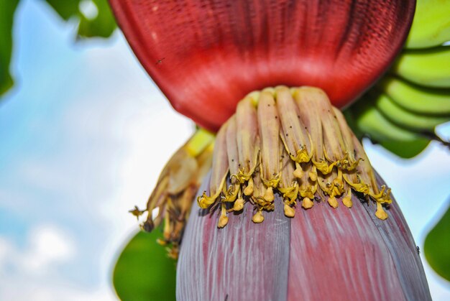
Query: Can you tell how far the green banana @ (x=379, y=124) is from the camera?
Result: ~0.496 meters
